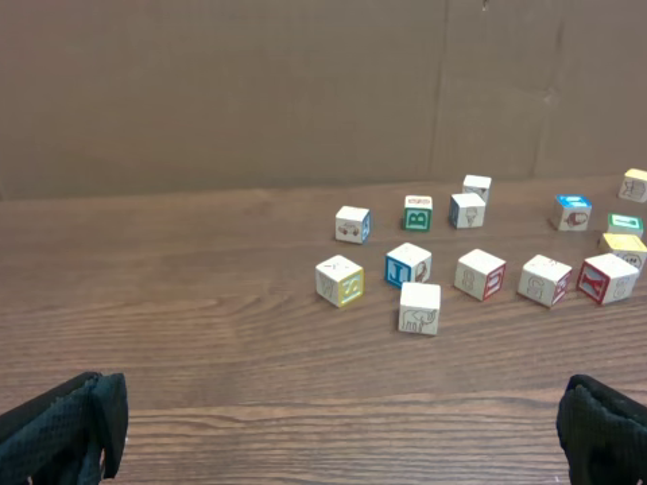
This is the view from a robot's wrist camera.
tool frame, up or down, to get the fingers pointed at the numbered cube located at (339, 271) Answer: Down
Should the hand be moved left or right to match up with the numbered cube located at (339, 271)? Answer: Right
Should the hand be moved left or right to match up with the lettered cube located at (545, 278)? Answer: Right
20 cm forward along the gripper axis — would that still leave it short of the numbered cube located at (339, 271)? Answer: Yes
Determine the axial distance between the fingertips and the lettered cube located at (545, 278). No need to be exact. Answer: 0.25 m
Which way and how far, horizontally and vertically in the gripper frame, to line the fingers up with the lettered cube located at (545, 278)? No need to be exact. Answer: 0.18 m right / 0.11 m down
